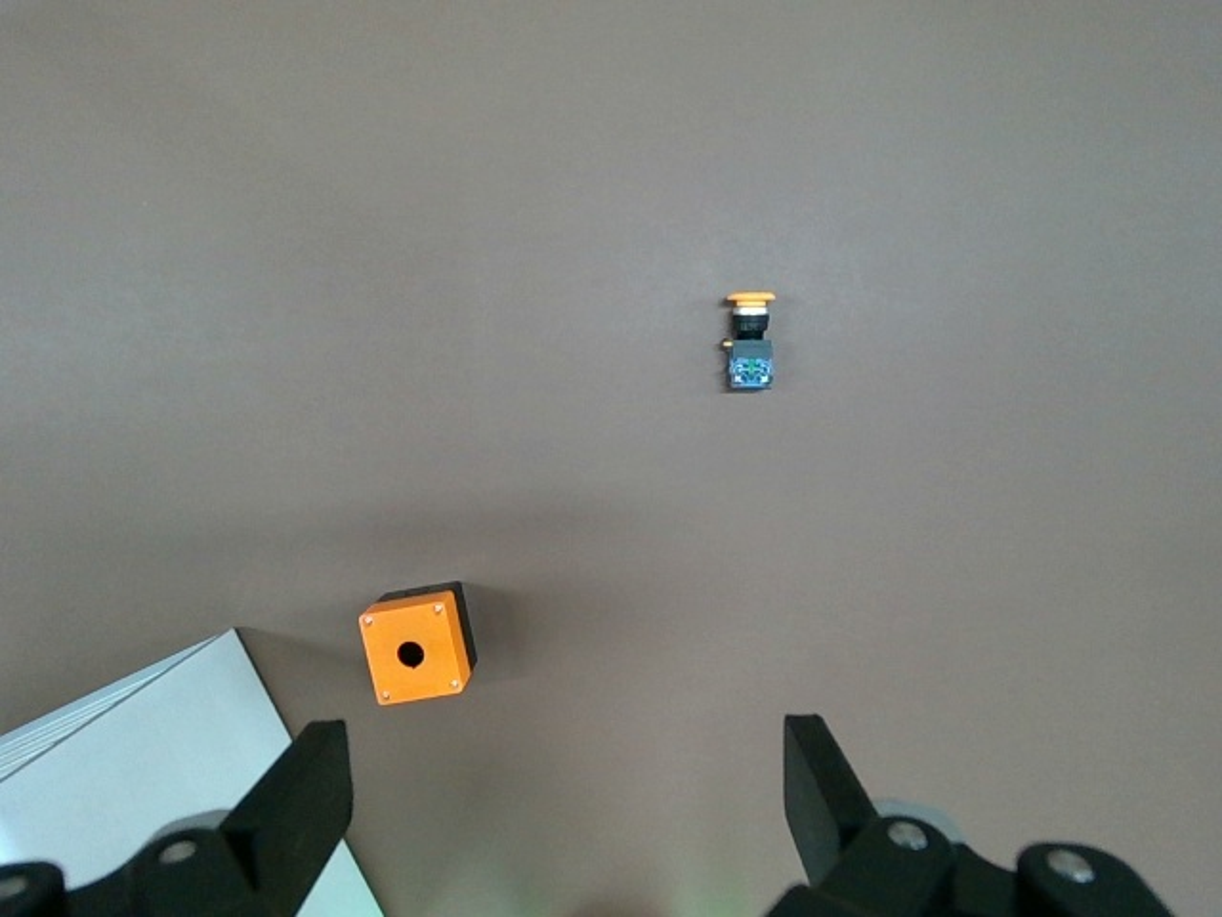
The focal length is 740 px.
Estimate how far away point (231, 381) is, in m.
0.630
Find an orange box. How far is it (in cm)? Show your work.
Location: (417, 629)
Opposite edges: (409, 591), (428, 697)
Size in pixels = √((428 − 409)² + (697 − 591)²) = 108 px
Actual size ≈ 8.6 cm
Distance = focal length × actual size ÷ size in pixels = 740 × 8.6 ÷ 108 = 58.9 cm
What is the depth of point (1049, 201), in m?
0.598
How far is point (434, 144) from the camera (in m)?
0.603
